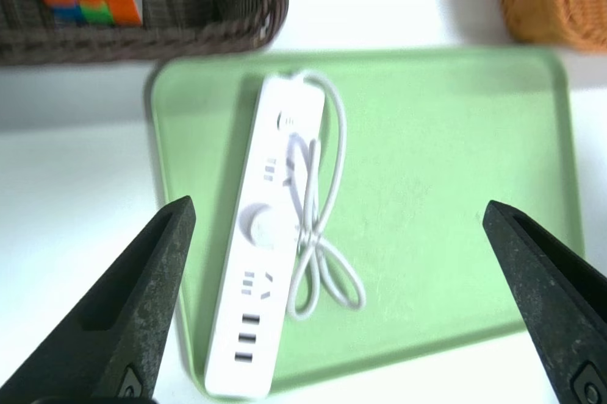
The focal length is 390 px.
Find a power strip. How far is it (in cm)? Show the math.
Pixel: (290, 105)
Endpoints: (234, 397), (294, 79)
Size in the image = √((294 − 234)² + (397 − 79)²) = 324 px
True size ≈ 23.7 cm
Depth = focal length × true size ÷ size in the image = 390 × 23.7 ÷ 324 = 28.5 cm
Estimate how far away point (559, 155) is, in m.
0.392
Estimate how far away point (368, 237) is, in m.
0.341
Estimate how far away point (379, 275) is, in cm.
34.4
